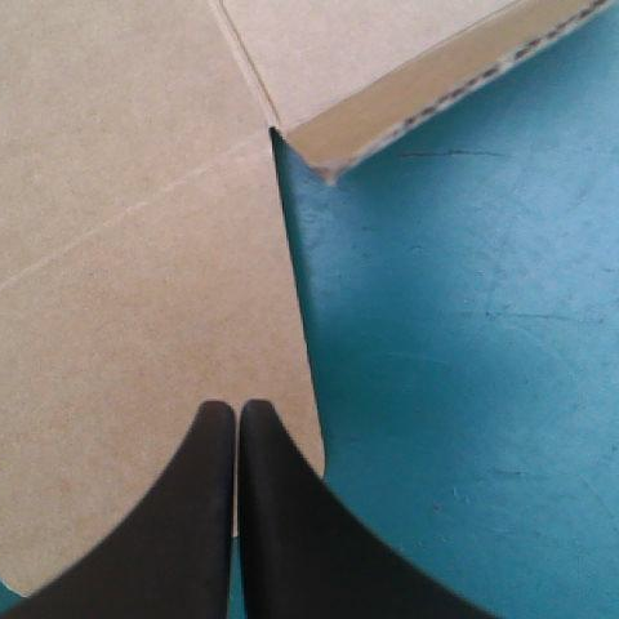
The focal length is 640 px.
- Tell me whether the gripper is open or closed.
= Almost fully closed
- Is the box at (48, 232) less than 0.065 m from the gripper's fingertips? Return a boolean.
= False
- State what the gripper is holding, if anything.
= The gripper doesn't appear to be holding anything.
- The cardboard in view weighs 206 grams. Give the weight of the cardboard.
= 206 grams
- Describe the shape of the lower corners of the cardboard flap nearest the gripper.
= The lower corners of the flap are rounded.
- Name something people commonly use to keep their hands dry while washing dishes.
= People commonly wear rubber gloves to keep their hands dry while washing dishes.
